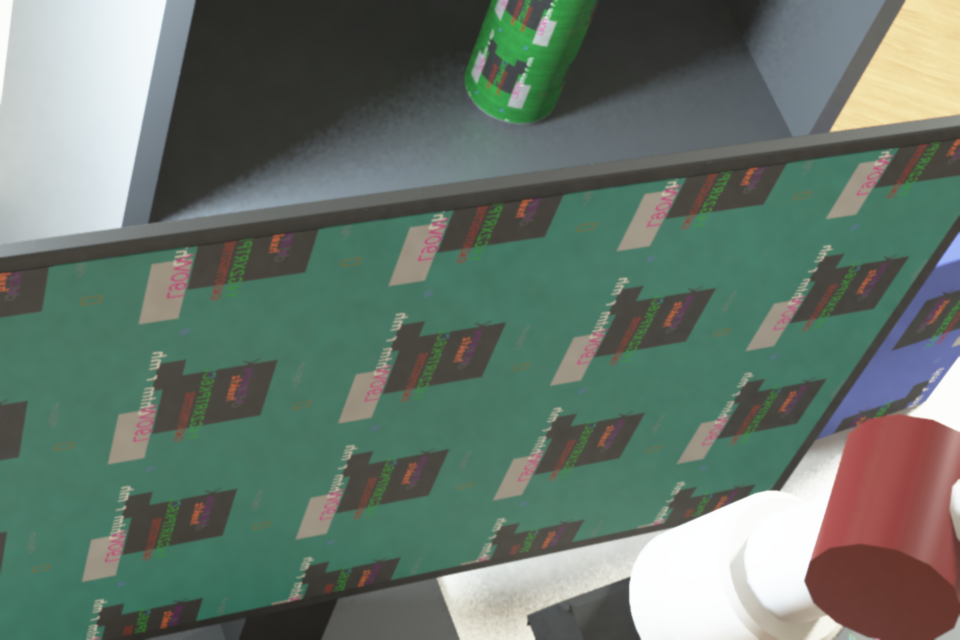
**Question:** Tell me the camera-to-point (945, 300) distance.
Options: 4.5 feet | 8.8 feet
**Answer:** 4.5 feet

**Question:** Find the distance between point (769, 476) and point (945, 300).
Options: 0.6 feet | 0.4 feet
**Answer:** 0.6 feet

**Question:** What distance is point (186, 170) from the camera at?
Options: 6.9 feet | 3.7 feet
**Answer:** 3.7 feet

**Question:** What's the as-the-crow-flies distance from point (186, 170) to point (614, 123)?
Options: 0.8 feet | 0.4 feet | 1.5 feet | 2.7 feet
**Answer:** 0.8 feet

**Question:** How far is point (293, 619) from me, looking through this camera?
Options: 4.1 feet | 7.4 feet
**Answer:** 4.1 feet

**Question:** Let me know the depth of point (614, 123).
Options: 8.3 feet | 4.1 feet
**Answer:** 4.1 feet

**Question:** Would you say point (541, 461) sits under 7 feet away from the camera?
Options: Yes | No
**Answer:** Yes

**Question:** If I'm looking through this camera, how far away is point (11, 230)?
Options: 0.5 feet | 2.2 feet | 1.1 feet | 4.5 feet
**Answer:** 4.5 feet

